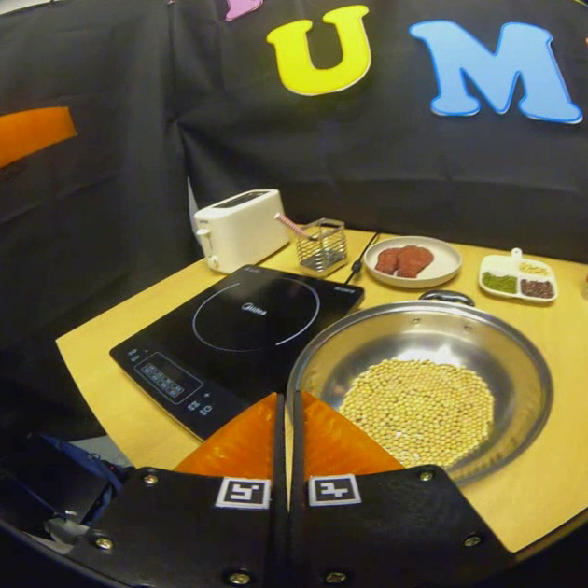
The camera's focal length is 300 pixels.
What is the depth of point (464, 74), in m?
0.427
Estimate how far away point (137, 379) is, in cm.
33.8
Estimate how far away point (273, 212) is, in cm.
70.9
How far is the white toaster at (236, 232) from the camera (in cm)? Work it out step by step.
True span ≈ 18.9 cm
Edge pixels: (201, 246), (275, 217)
Span in the image = √((275 − 201)² + (246 − 217)²) = 79 px
Distance = focal length × true span ÷ span in the image = 300 × 18.9 ÷ 79 = 71.8 cm
